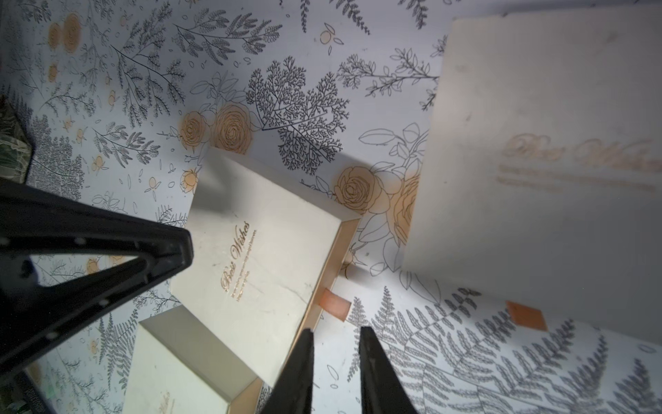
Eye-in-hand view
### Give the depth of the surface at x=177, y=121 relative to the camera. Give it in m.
0.197 metres, roughly.

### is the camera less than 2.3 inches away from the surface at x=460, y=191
no

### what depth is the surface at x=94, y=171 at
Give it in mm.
It's 249 millimetres away.

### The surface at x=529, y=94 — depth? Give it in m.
0.077 metres.

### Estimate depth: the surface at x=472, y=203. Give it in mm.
Its depth is about 84 millimetres.

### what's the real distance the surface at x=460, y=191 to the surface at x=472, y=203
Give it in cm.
About 0.6 centimetres, straight-line.

